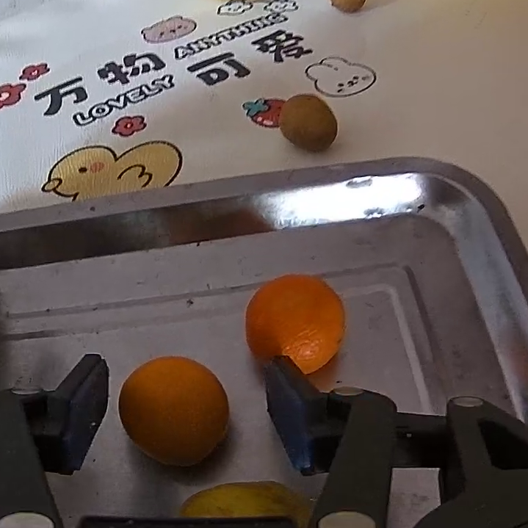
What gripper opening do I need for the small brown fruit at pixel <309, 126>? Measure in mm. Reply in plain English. Width-wise, the small brown fruit at pixel <309, 126> comes in at 31 millimetres.
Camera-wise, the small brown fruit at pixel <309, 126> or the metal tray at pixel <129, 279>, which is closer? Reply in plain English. In the comparison between the small brown fruit at pixel <309, 126> and the metal tray at pixel <129, 279>, the closer to the camera is the metal tray.
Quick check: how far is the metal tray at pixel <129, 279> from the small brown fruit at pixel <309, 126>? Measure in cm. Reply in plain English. A string stretched from the metal tray at pixel <129, 279> to the small brown fruit at pixel <309, 126> would measure 11.4 centimetres.
